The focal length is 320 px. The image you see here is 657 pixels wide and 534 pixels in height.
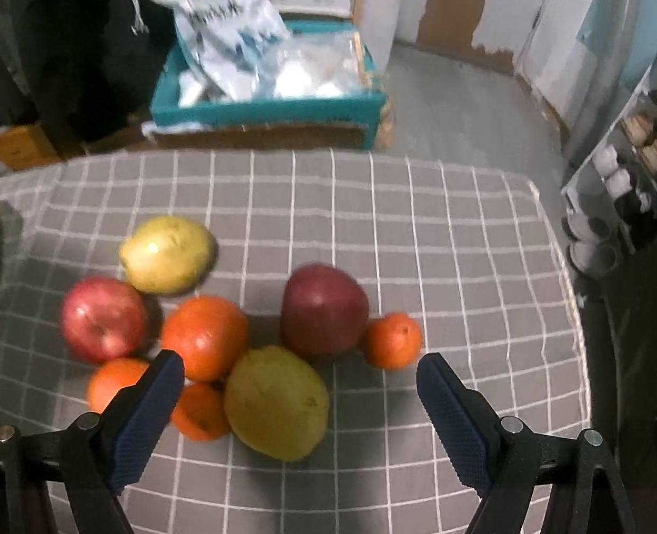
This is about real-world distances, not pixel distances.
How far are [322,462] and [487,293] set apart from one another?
209 millimetres

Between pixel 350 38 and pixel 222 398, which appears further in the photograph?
pixel 350 38

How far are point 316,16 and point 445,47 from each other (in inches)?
43.34

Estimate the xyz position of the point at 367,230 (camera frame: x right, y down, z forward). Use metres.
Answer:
(0.037, -0.035, 0.305)

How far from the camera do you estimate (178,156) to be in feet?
0.957

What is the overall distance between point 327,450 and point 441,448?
93 mm

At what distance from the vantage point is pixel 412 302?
0.926ft

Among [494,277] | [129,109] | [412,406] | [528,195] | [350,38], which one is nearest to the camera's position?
[412,406]

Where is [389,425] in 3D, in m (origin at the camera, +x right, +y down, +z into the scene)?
(0.050, 0.124, 0.230)

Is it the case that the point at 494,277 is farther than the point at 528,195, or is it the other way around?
the point at 528,195

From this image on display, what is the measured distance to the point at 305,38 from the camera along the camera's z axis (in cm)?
38.6

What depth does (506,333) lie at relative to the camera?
263mm

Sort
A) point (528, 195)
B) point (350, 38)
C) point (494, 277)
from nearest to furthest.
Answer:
point (494, 277) → point (528, 195) → point (350, 38)

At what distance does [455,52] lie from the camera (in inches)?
50.13

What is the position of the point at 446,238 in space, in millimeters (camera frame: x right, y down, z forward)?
(118, -28, 309)

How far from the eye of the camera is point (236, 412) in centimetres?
17.9

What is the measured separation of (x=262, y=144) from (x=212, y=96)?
5.08 inches

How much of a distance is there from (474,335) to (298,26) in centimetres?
60.9

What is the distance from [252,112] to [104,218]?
0.249 meters

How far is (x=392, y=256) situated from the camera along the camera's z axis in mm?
299

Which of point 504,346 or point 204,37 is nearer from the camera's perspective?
point 504,346

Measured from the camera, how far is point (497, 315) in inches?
10.70

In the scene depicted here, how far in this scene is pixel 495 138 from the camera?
101.0 cm
